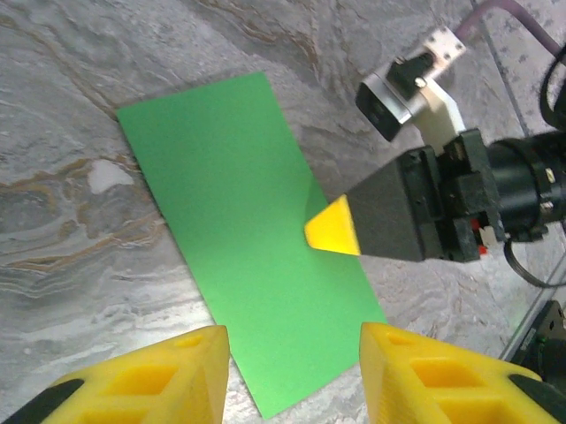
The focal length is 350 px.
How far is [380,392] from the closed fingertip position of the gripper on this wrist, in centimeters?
2.6

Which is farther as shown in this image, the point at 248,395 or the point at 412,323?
the point at 412,323

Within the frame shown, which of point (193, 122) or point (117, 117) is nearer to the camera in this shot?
point (117, 117)

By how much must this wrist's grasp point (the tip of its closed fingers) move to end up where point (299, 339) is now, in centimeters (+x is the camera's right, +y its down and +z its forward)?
(0.7, 4.9, 13.5)

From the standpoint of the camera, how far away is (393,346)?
7.5 cm

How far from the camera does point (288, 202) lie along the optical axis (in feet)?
0.820

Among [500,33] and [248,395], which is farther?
[500,33]

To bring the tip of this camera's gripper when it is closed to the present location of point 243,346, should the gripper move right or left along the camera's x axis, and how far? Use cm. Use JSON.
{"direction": "left", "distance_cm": 2.7}

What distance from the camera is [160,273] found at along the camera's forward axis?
19.1 centimetres

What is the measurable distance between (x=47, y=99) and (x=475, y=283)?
1.309 ft

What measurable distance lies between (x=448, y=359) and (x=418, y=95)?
17.9cm

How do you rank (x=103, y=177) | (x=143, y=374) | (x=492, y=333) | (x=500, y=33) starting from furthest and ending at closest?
(x=500, y=33)
(x=492, y=333)
(x=103, y=177)
(x=143, y=374)

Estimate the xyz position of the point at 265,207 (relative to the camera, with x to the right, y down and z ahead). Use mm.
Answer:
(-15, -4, 239)

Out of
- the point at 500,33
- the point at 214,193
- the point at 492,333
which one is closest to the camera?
the point at 214,193

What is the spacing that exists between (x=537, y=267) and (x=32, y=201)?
0.550 m

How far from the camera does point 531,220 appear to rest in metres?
0.199

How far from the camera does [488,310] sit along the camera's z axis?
37.0 cm

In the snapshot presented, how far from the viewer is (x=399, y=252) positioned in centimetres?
19.0

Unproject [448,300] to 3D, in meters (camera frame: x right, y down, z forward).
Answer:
(0.156, 0.086, 0.334)

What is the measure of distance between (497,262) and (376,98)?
0.955ft

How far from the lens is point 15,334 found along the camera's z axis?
0.496 feet

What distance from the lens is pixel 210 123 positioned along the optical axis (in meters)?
0.229

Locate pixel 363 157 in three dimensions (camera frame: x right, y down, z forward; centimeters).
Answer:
(6.7, -4.9, 30.7)

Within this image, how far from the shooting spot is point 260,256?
0.748 feet

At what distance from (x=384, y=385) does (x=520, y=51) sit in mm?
683

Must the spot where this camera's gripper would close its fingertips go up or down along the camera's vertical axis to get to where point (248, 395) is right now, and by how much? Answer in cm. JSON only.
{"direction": "down", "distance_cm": 7.3}

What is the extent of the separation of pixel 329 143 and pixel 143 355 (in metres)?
0.241
